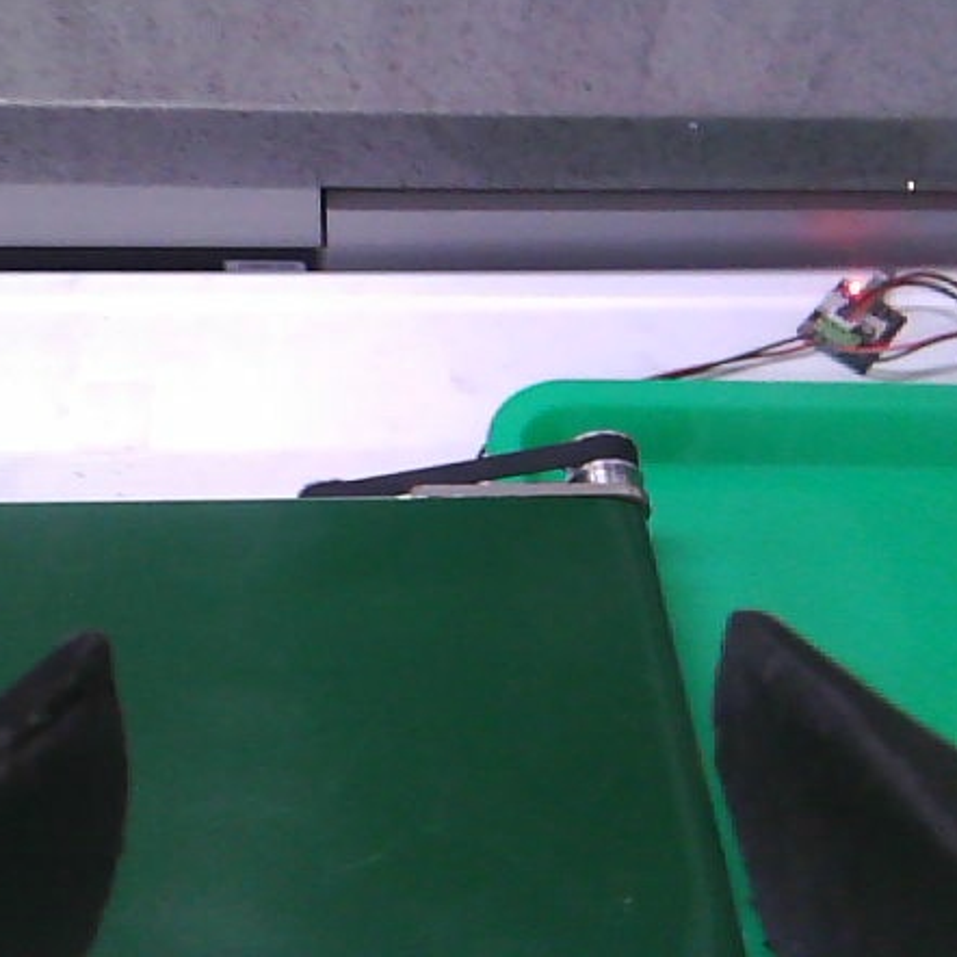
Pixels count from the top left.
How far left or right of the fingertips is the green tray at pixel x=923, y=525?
Right: 202 millimeters.
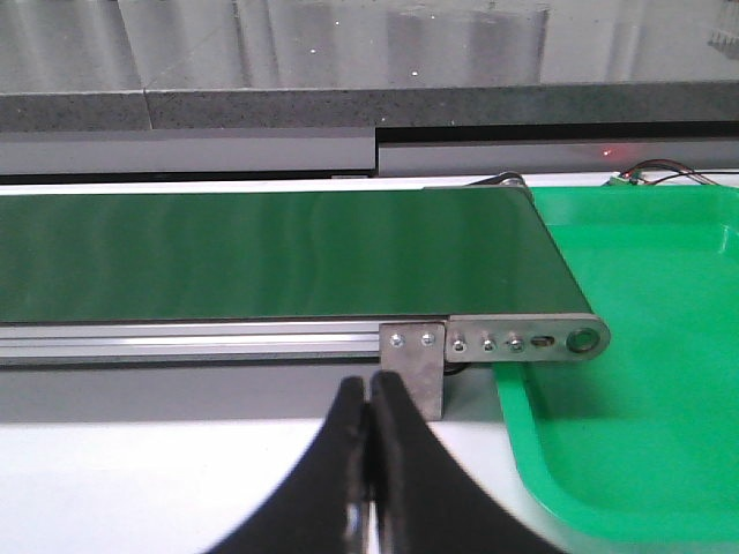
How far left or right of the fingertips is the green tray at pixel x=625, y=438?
Right: 134 millimeters.
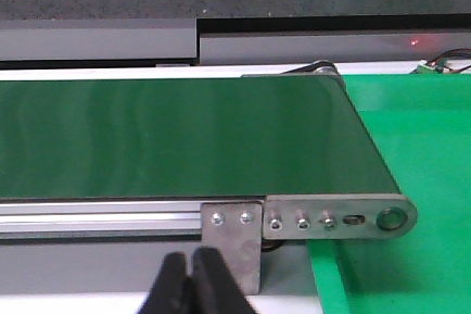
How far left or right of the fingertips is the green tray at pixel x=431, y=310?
Right: 134 millimeters.
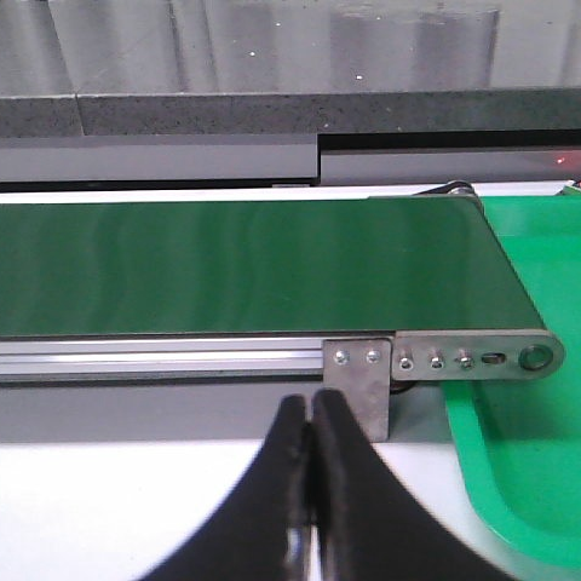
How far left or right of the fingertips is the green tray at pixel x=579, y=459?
Right: 134 millimeters.
